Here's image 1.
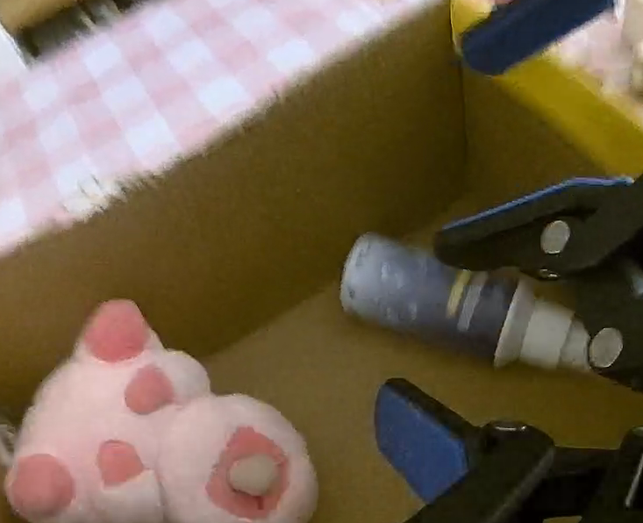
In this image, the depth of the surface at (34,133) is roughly 41 cm.
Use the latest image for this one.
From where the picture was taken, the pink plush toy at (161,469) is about 20 cm away.
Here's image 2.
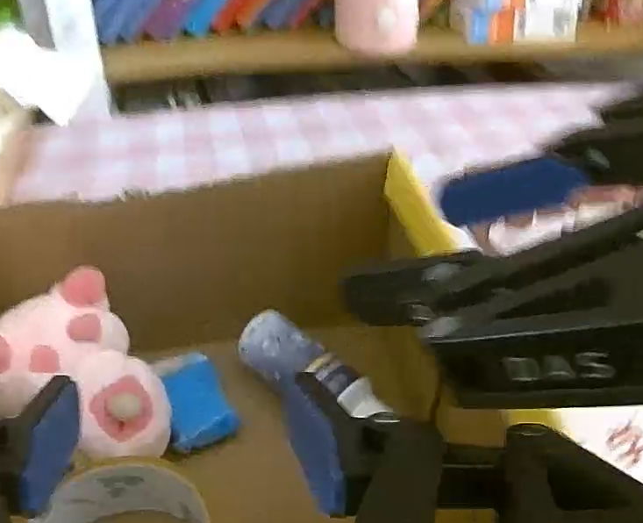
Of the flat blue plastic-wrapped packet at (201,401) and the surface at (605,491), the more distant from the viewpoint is the flat blue plastic-wrapped packet at (201,401).
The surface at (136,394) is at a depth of 29 cm.
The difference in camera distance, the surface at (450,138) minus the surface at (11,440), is 49 cm.
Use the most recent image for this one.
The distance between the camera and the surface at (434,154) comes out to 56 cm.
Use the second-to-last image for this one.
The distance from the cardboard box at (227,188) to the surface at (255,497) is 10 cm.
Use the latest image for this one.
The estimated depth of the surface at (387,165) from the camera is 33 cm.
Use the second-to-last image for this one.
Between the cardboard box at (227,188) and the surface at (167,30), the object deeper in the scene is the surface at (167,30).
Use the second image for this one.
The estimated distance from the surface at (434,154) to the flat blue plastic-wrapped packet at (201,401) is 32 cm.
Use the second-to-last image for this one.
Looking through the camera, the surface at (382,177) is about 26 cm away.
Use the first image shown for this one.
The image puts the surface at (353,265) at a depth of 26 cm.
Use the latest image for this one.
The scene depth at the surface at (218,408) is 33 cm.
